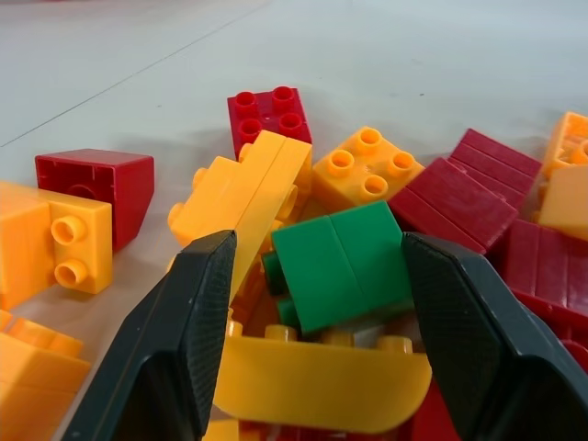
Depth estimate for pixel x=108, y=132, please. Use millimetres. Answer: 179
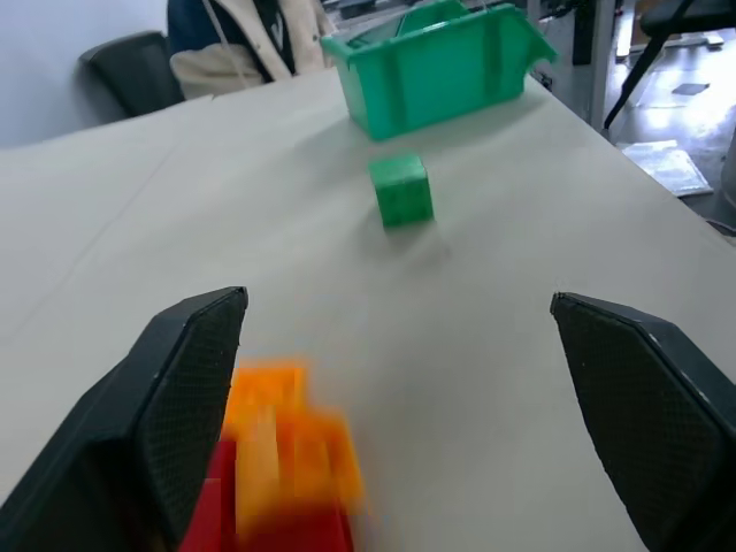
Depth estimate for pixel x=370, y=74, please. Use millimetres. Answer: 359
